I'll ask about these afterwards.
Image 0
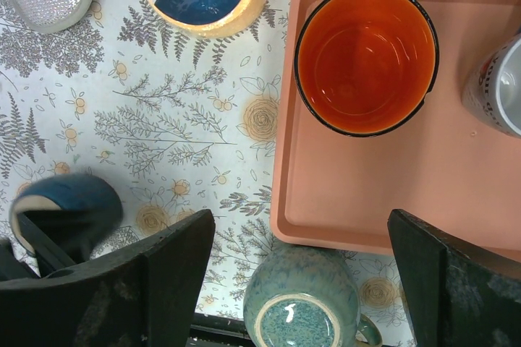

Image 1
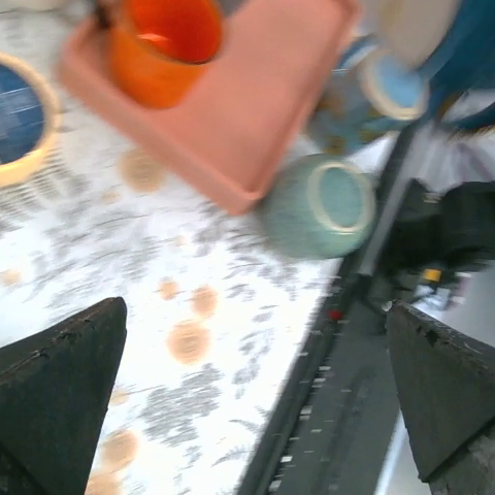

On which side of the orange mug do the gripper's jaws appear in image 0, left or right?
Left

